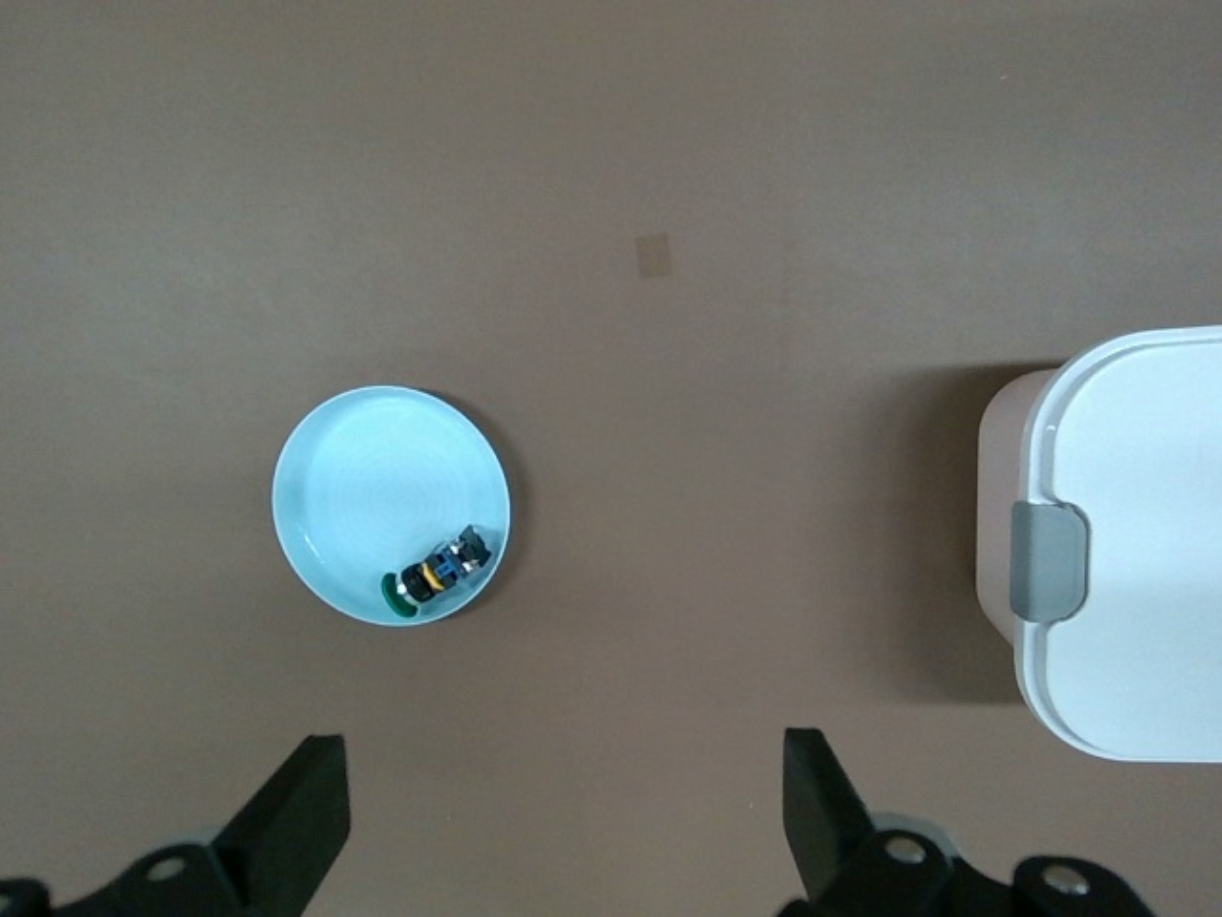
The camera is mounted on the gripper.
Question: Would a ruler show the blue plate at pixel [384, 472] as wider than 0.1m?
a: Yes
b: No
Answer: a: Yes

Question: How far off is the blue plate at pixel [384, 472] from whoever took this picture?
a: 0.568m
b: 0.290m
Answer: a: 0.568m

